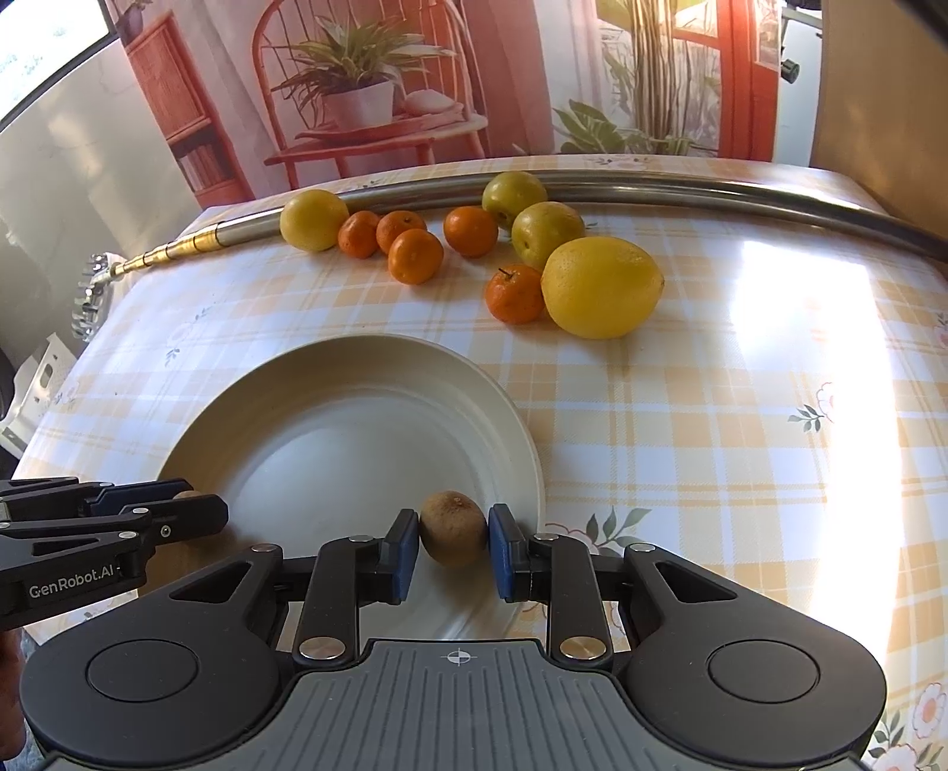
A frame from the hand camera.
The camera sees the large lemon at [604, 284] at a depth of 19.7 cm.
Of the yellow-green fruit at [314, 215] and the small orange at [416, 255], the one nearer the lens is the small orange.
A grasp on the small orange at [416, 255] requires a jaw opening of about 3.6 cm.
